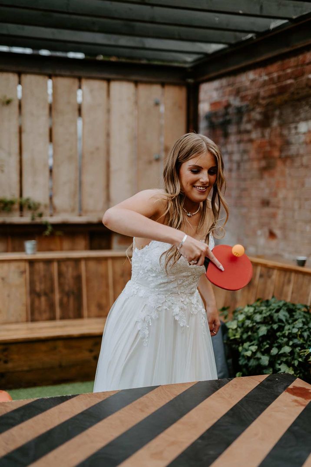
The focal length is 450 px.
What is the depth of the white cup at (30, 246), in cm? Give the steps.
Edges: (30, 240), (30, 254)
Physical size ≈ 15.0 cm
Size in pixels = 254 - 240 = 14 px
Depth = focal length * physical size / size in pixels = 450 * 15.0 / 14 = 482.1 cm
